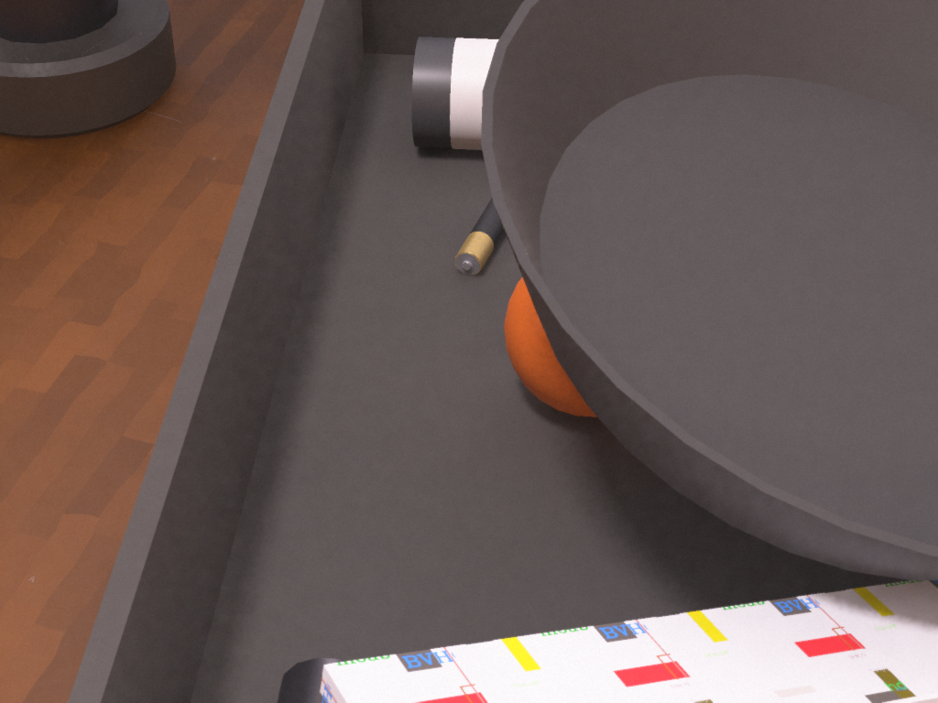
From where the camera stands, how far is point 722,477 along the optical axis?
0.409m

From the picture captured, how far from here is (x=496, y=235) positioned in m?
0.638

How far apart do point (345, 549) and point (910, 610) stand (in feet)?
0.562

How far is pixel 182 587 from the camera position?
1.500 ft

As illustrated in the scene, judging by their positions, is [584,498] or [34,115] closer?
[584,498]

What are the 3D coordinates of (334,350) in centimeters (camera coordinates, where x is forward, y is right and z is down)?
(59.6, -4.6, 0.0)

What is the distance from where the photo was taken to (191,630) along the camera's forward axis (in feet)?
1.545

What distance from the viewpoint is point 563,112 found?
1.686ft

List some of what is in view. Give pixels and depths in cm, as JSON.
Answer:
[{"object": "battery", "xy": [480, 242], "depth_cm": 62.9}]

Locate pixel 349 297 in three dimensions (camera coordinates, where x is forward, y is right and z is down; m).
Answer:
(0.620, -0.043, -0.019)

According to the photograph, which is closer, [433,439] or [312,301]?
[433,439]

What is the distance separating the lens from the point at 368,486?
21.33 inches

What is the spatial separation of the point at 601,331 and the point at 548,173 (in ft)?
0.193

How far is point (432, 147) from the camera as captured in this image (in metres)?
0.699

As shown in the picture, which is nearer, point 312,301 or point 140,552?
point 140,552

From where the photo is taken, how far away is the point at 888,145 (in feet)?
1.819

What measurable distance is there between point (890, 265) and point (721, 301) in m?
0.062

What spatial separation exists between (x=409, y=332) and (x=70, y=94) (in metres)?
0.195
